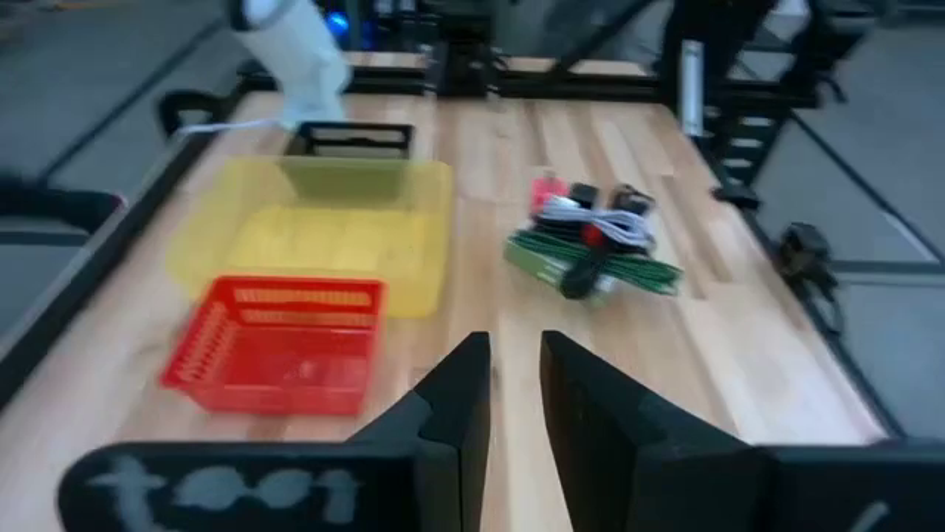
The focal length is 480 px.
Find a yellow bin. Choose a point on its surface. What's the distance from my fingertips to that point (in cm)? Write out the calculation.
Where the fingertips would meet: at (520, 353), depth ≈ 11.0 cm
Yellow bin: at (300, 216), depth ≈ 56.5 cm
Ahead = object depth − fingertip depth = 56.5 − 11.0 = 45.5 cm
Right of the fingertips ≈ -21.8 cm
Down from the fingertips ≈ -8.3 cm
Straight-line distance = √(ahead² + right² + down²) = √(45.5² + (-21.8)² + (-8.3)²) = 51.1 cm
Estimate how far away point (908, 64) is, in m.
3.273
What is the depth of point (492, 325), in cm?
46.5
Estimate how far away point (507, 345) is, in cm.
45.0
